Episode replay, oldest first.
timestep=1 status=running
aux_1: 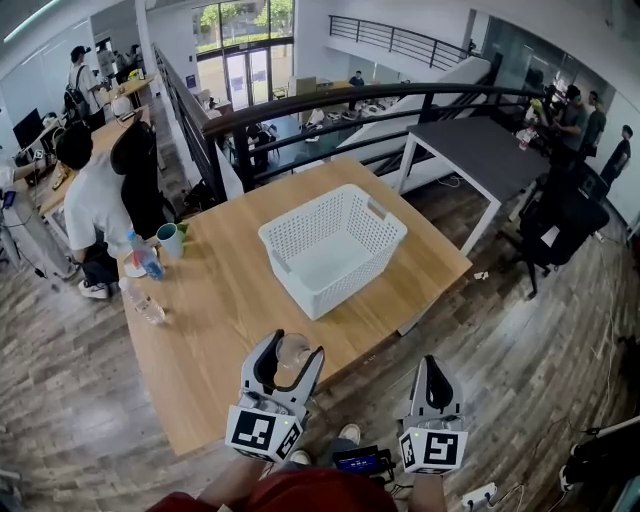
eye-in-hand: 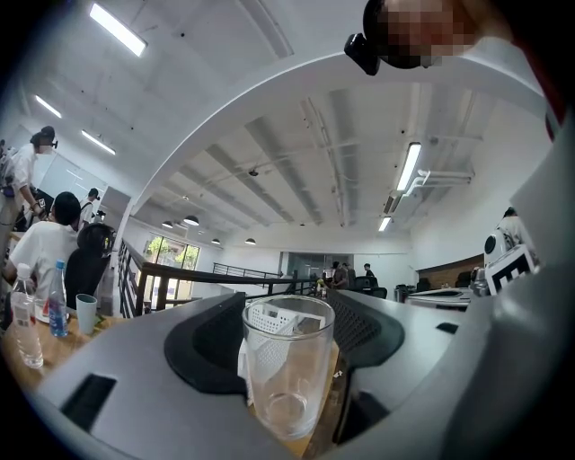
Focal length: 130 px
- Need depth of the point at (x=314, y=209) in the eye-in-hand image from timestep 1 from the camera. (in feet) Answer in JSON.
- {"answer_ft": 17.2}
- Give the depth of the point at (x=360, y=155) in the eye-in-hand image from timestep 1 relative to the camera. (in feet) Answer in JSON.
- {"answer_ft": 7.8}
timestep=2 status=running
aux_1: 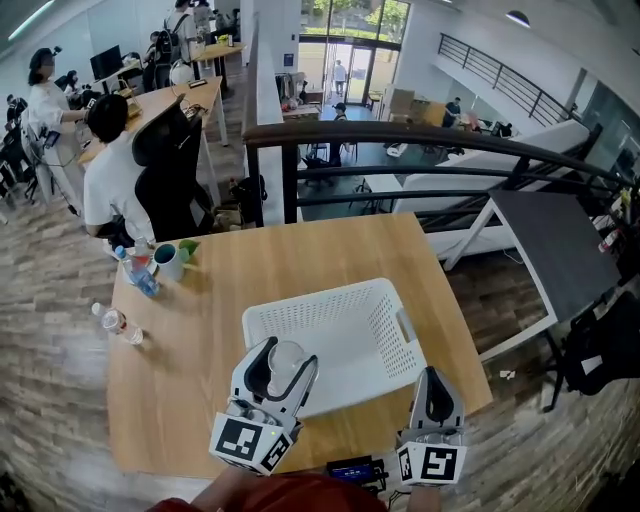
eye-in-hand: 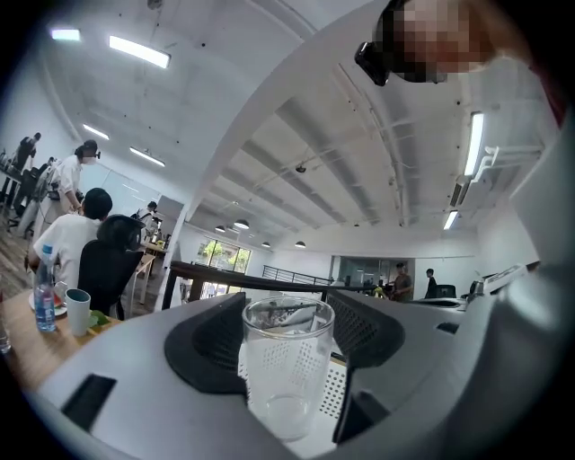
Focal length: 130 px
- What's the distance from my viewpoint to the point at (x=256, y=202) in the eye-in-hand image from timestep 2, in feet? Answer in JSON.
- {"answer_ft": 18.4}
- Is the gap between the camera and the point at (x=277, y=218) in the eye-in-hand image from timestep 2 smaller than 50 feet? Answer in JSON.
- {"answer": true}
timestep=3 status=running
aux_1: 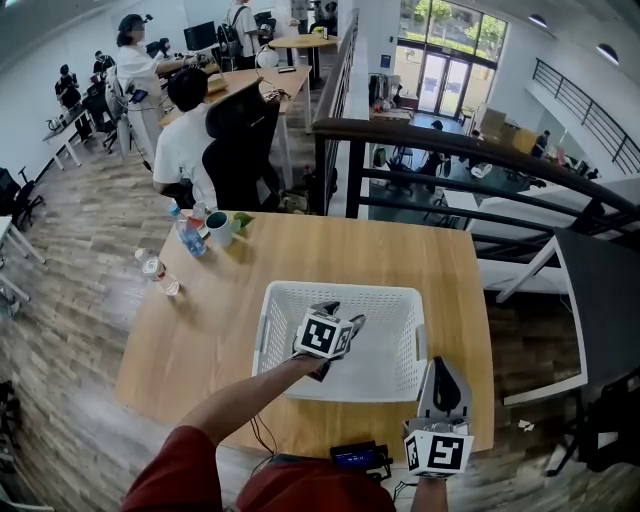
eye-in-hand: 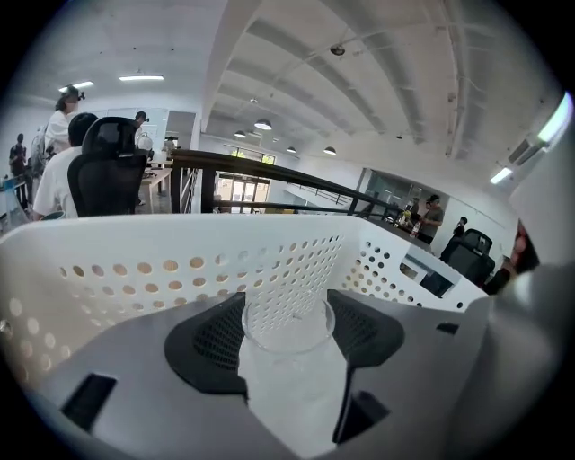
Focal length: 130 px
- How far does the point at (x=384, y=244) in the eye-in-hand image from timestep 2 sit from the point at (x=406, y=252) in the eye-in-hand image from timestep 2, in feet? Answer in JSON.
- {"answer_ft": 3.0}
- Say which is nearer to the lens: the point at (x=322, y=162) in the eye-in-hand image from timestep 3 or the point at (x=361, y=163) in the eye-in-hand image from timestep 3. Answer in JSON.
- {"answer": "point at (x=361, y=163) in the eye-in-hand image from timestep 3"}
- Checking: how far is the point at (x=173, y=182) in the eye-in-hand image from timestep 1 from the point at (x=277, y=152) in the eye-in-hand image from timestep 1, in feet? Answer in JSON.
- {"answer_ft": 13.7}
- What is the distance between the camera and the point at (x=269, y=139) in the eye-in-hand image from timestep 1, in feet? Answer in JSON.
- {"answer_ft": 8.3}
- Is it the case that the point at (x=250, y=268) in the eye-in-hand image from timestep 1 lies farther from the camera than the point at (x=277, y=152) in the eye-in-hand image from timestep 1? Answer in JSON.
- {"answer": true}
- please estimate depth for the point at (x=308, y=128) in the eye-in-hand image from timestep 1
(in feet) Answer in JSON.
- {"answer_ft": 6.3}
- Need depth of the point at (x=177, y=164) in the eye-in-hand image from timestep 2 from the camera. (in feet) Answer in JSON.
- {"answer_ft": 12.8}
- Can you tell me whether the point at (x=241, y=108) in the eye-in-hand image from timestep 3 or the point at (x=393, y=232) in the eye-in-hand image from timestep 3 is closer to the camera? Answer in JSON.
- {"answer": "point at (x=393, y=232) in the eye-in-hand image from timestep 3"}
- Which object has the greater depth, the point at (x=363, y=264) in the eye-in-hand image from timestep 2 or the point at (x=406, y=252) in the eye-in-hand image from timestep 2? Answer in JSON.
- {"answer": "point at (x=363, y=264) in the eye-in-hand image from timestep 2"}
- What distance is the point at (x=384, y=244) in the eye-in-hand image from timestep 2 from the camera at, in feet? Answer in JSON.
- {"answer_ft": 15.2}
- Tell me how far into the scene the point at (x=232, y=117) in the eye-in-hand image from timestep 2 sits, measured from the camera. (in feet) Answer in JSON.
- {"answer_ft": 7.3}
